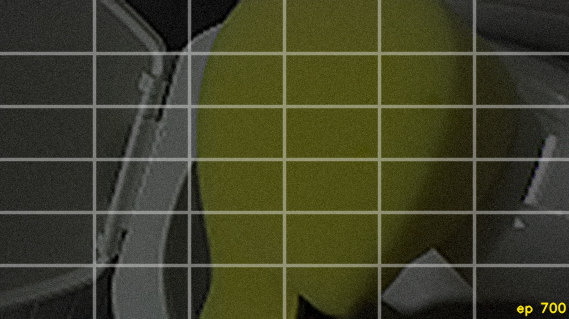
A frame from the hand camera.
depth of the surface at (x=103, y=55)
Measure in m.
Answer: around 0.281 meters
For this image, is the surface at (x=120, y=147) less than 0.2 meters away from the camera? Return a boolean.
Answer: false
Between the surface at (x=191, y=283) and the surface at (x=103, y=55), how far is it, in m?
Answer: around 0.245 meters
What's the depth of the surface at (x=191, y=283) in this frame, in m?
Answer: around 0.316 meters
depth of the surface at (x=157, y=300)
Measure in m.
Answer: around 0.289 meters
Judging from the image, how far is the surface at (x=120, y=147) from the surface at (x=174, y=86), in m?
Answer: around 0.092 meters
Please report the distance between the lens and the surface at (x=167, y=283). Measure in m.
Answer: around 0.292 meters
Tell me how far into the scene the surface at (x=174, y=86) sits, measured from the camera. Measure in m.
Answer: around 0.297 meters
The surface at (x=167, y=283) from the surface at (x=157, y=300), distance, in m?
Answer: around 0.018 meters
